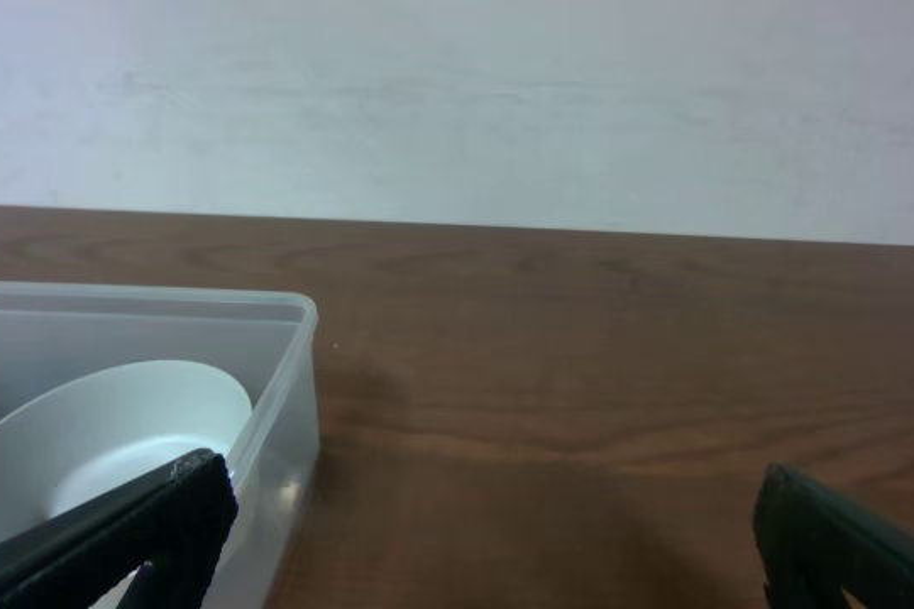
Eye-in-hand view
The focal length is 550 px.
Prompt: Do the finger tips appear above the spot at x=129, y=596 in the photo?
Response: Yes.

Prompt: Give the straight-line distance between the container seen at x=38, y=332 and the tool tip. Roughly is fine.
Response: 13 inches.

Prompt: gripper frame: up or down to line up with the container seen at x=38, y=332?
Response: Down.

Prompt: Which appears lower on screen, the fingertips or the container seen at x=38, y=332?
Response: The fingertips.

